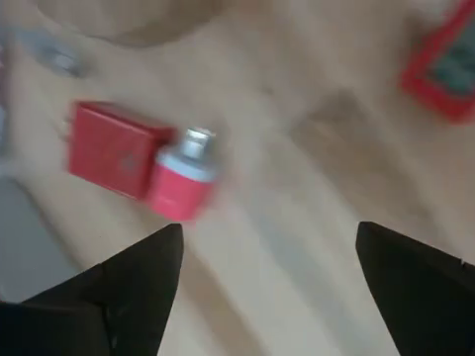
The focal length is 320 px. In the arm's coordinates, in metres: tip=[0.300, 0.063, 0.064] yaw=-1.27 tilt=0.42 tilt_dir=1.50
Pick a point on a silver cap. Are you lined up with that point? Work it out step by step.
Silver cap: at (195, 144)
Going straight down, the gripper lands at: (317, 188)
Gap right in the picture ≈ -0.067 m
Gap up in the picture ≈ 0.025 m
Picture right, in the arm's axes = (cos(yaw), sin(yaw)) = (cos(-1.27), sin(-1.27)) = (0.296, -0.955)
Picture up, in the arm's axes = (-sin(yaw), cos(yaw)) = (0.955, 0.296)
Move = gap right · picture right + gap up · picture up = -0.067 · (0.296, -0.955) + 0.025 · (0.955, 0.296) = (0.004, 0.071) m
Target = tip + move = (0.300, 0.063) + (0.004, 0.071) = (0.304, 0.134) m
Distance to move = √(0.004² + 0.071²) = 0.071 m
Lined up (within 0.02 m)? 0.071 ≥ 0.02, so no
